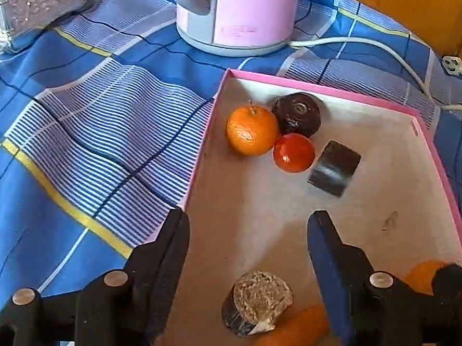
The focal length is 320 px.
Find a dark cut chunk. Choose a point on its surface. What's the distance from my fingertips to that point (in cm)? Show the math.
Where the fingertips would meet: pixel (246, 216), depth ≈ 13.1 cm
Dark cut chunk: pixel (334, 169), depth ≈ 20.5 cm
Ahead = object depth - fingertip depth = 20.5 - 13.1 = 7.4 cm
Right of the fingertips ≈ 5.8 cm
Down from the fingertips ≈ -1.1 cm
Total distance = √(ahead² + right² + down²) = √(7.4² + 5.8² + (-1.1)²) = 9.5 cm
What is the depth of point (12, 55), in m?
0.302
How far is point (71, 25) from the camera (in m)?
0.360
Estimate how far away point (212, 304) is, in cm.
15.4
